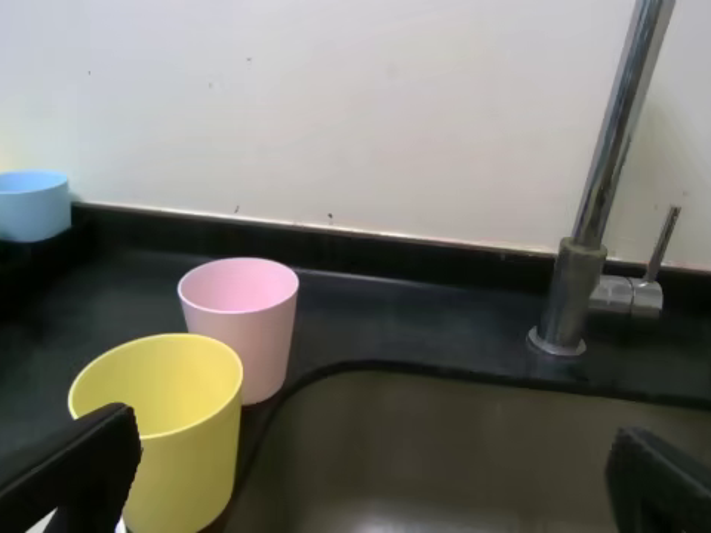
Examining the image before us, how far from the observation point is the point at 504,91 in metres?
0.442

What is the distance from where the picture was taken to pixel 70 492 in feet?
0.252

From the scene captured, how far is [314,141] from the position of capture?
0.480m

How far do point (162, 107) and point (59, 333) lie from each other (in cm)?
23.4

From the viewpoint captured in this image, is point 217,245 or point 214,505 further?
point 217,245

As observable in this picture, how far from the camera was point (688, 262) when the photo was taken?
0.493 m

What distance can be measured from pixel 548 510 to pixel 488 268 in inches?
8.93

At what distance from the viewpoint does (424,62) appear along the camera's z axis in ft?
1.443

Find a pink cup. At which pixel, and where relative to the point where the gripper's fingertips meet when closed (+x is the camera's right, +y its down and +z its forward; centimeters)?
[239,326], offset (-7.3, 0.4, 19.3)

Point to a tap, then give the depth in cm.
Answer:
[597,222], 37.9 cm

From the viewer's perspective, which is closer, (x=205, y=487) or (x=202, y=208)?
(x=205, y=487)

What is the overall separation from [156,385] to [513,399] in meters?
0.258

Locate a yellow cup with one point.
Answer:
(160, 422)

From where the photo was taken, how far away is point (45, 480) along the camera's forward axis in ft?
0.236

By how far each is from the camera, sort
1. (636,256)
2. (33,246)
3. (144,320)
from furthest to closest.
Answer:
1. (636,256)
2. (33,246)
3. (144,320)

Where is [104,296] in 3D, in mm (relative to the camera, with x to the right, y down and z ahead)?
(-232, 28, 455)

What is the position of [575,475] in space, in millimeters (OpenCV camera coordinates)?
(168, 161, 362)

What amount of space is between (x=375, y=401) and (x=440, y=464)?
0.231ft

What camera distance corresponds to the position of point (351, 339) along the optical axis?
0.412 m

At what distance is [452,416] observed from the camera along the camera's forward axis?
374 mm
